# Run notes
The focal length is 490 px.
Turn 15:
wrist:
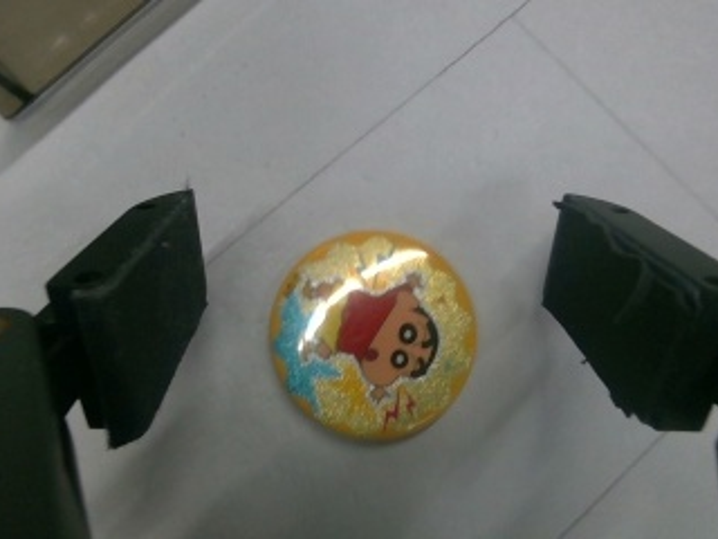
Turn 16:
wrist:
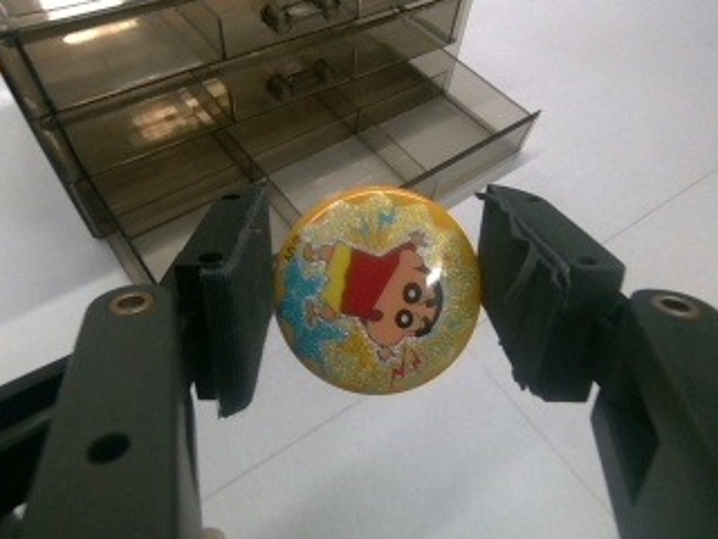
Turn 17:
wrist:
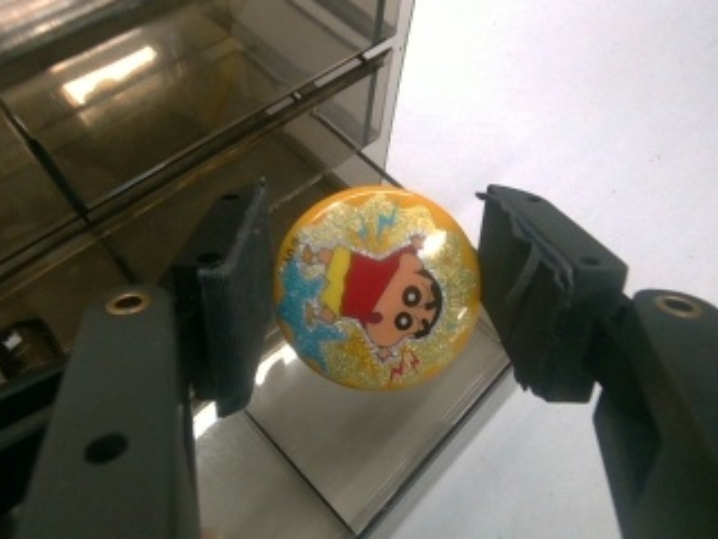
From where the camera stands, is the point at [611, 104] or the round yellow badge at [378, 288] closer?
The round yellow badge at [378, 288]

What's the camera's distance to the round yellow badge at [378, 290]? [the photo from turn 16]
104 mm

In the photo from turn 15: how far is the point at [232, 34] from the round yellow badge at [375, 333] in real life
81 mm

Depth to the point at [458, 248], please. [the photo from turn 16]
108 mm

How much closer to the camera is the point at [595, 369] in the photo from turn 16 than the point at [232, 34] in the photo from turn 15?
34 mm

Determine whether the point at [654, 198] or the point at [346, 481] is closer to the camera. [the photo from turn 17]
The point at [346, 481]

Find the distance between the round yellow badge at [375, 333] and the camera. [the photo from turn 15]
103 mm

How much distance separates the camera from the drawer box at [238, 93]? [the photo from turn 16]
222 mm

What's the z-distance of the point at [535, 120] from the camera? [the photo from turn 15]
117 mm

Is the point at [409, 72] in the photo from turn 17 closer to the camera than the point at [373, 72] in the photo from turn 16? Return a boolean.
True

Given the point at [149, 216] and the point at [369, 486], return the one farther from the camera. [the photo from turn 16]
The point at [149, 216]

